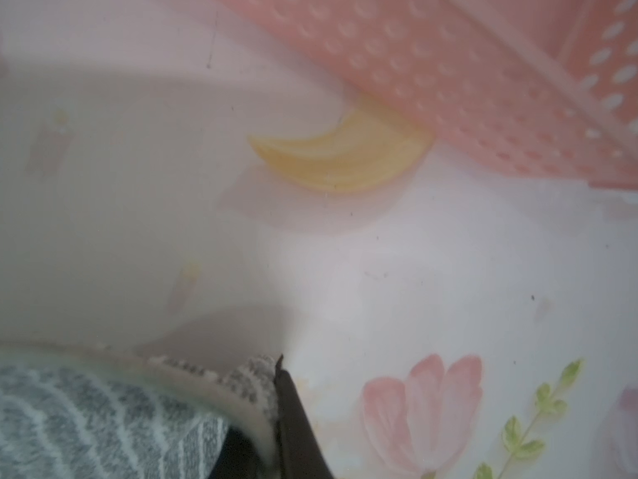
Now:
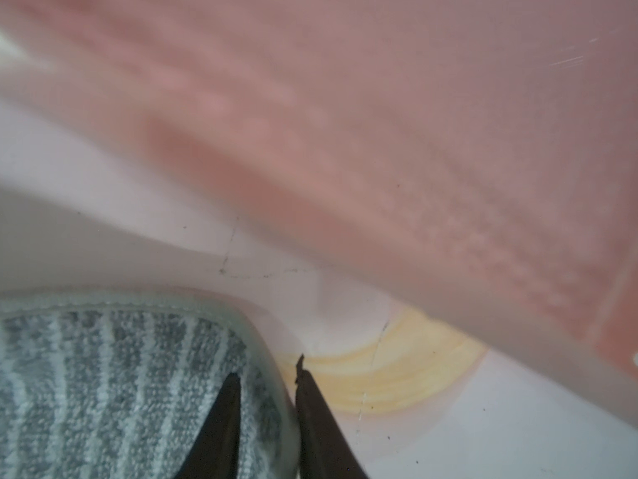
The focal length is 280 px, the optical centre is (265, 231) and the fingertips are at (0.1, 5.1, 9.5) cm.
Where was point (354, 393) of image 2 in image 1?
[319, 173]
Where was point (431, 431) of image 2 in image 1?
[388, 212]
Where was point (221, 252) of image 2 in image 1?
[206, 51]
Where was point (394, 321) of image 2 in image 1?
[346, 116]
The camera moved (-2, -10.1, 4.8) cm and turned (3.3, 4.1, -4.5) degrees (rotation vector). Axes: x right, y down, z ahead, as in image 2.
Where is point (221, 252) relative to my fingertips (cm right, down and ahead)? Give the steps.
Same point in image 1: (206, 51)
Lens distortion: small
Corrected for the turn = (206, 51) rotated by (-3.3, -4.1, 4.5) degrees = (201, 66)
Disparity in y = 66 - 252 = -186 px
Pixels from centre = 66 - 231 = -165 px
Depth = (focal length · move down - pixels from centre · move ahead) / disparity = (280 · (-10.1) - (-165) · 4.8) / (-186) = (-2828 - (-792)) / (-186) = -2036 / (-186) = 10.9 cm
Right of the camera = (x - centre x) · depth / focal length = (221 - 265) · 10.9 / 280 = -1.7 cm
Down from the camera = (y - centre y) · depth / focal length = (252 - 231) · 10.9 / 280 = 0.8 cm
From the fingertips = (right, down, depth) - fingertips = (-1.7, 0.8, 10.9) - (0.1, 5.1, 9.5) = (-1.8, -4.3, 1.4) cm
Between the fingers? no
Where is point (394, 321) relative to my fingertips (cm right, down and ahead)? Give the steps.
Same point in image 1: (346, 116)
Lens distortion: small, but non-square pixels can throw off triangulation
Depth by eye ≈ 14.5 cm
Right of the camera ≈ 6.7 cm
Down from the camera ≈ 4.3 cm
From the fingertips = (right, down, depth) - fingertips = (6.7, 4.3, 14.5) - (0.1, 5.1, 9.5) = (6.6, -0.8, 5.0) cm
Between the fingers? no
